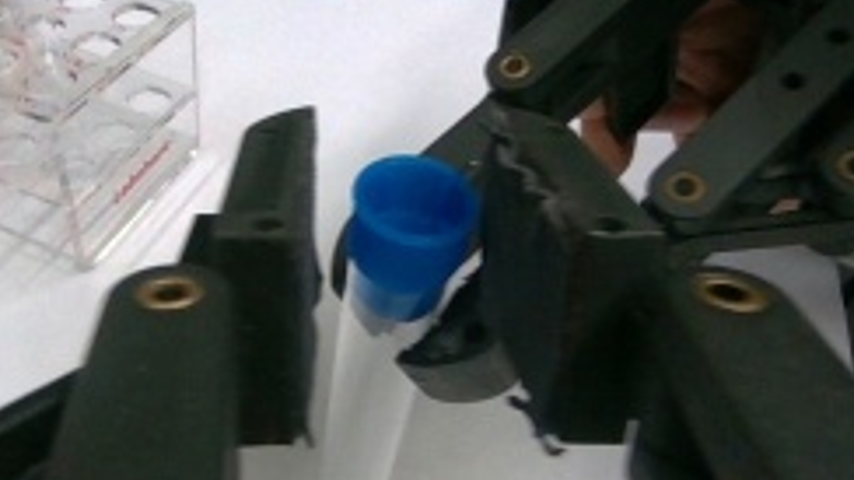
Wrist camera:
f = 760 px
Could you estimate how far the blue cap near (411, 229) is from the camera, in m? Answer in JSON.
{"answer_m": 0.10}
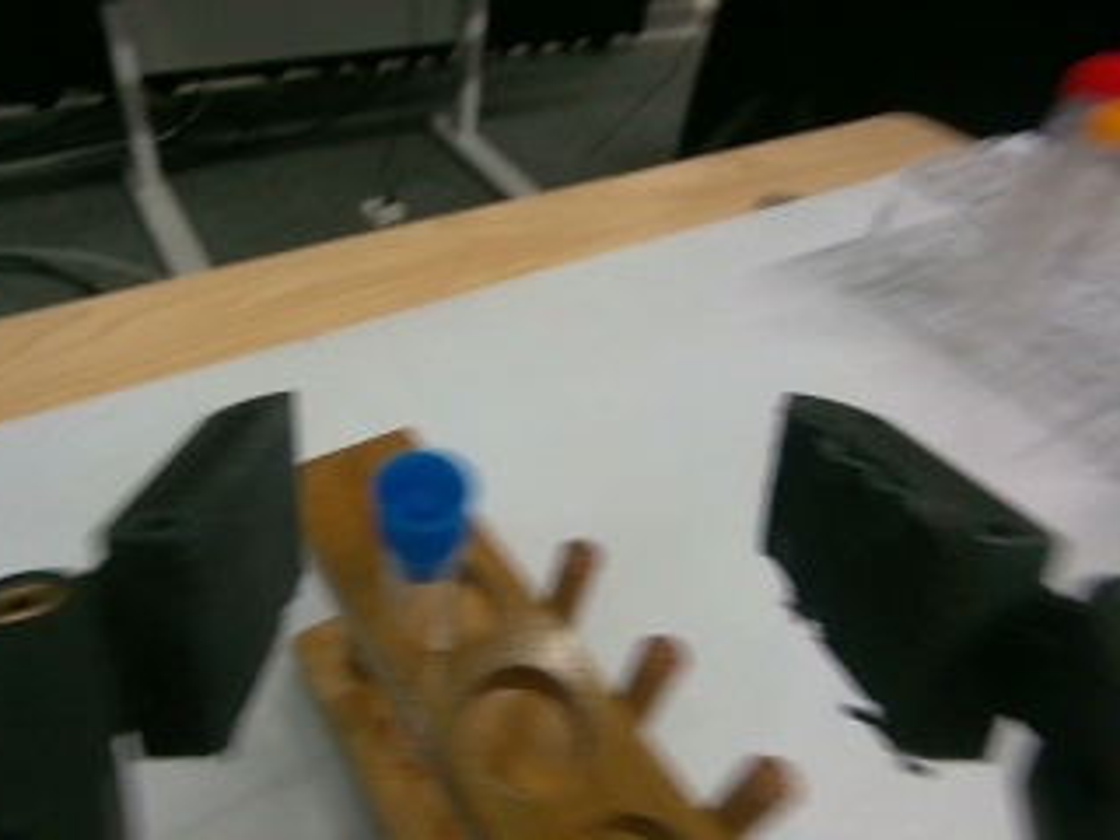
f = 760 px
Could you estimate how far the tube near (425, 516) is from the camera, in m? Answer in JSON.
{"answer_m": 0.12}
